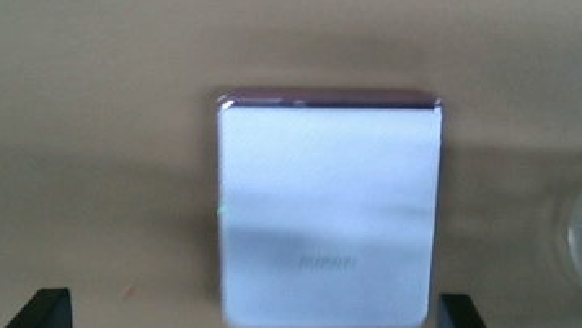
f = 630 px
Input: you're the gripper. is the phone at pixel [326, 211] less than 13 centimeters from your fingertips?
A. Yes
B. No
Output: A
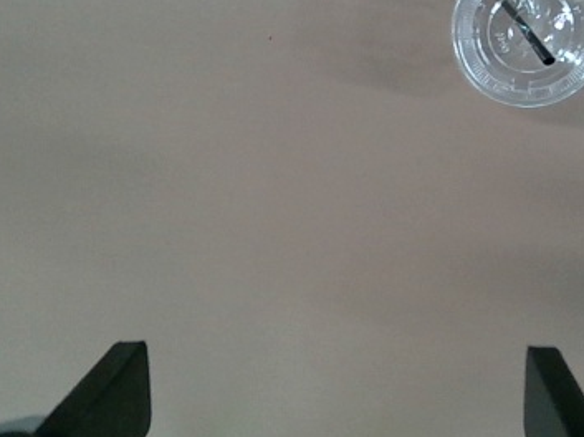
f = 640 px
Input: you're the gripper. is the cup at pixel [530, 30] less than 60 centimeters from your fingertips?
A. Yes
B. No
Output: A
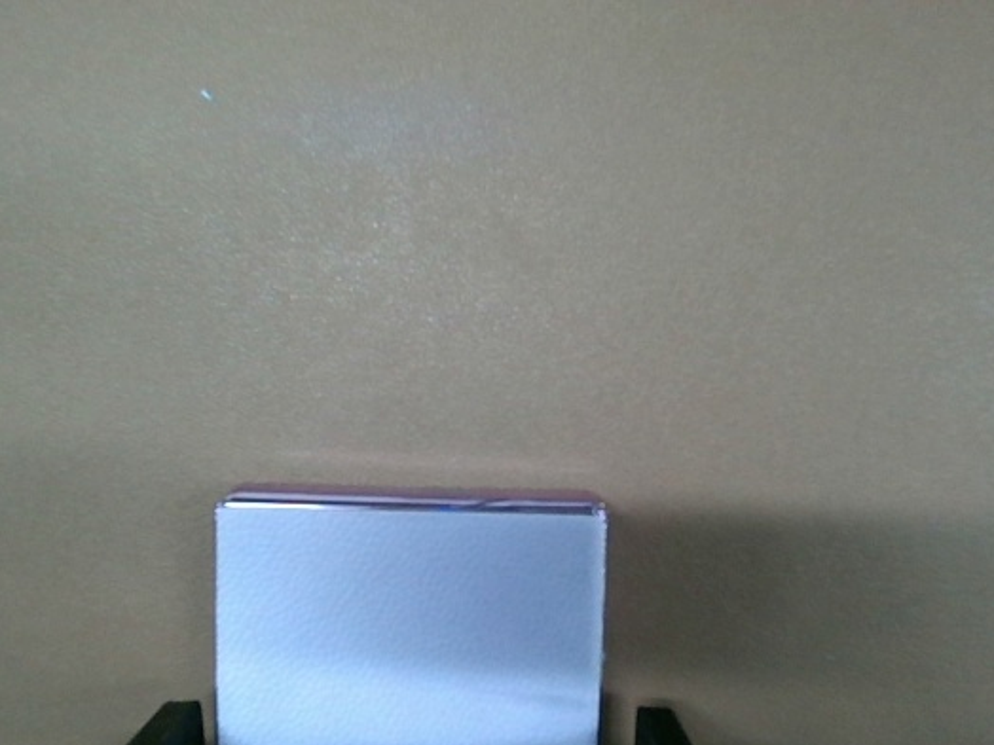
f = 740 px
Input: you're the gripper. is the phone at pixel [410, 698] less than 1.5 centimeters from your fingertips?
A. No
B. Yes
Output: A
